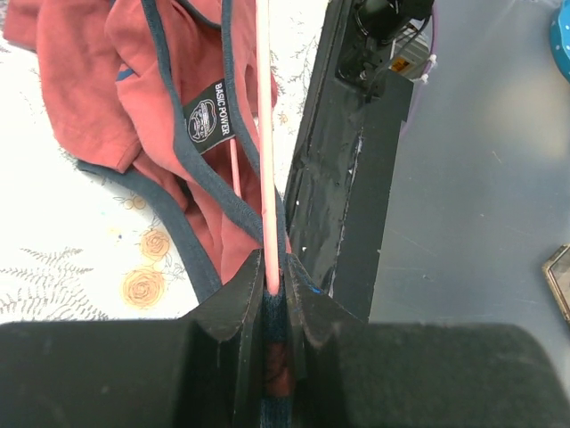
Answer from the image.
**Question:** Give the 3D distance separating the spot at (287, 170) and the spot at (445, 153). Reply in plain English.
**Answer:** About 24.4 centimeters.

**Question:** quick q: the spot at (498, 111) farther from cam than the spot at (524, 365)? Write 1 for yes and 0 for no.
**Answer:** 1

**Question:** Of the spot at (504, 231) and the spot at (174, 222), which is a longer way from the camera? Reply in plain English.
**Answer:** the spot at (504, 231)

**Question:** Please report the distance between the lens and the spot at (295, 196). Reply in plain English.
**Answer:** 39.3 centimeters.

**Question:** Hey, which is nearer the camera, the spot at (445, 153) or the spot at (287, 170)? Reply in plain English.
**Answer:** Pretty sure it's the spot at (287, 170).

**Question:** If I drew a straight line from the spot at (174, 222) to the spot at (504, 231), how long would it be? Reply in plain English.
**Answer:** It's about 46.7 centimeters.

**Question:** How far is the spot at (295, 196) to the spot at (524, 365)? Reply in plain English.
**Answer:** I get 36.4 centimeters.

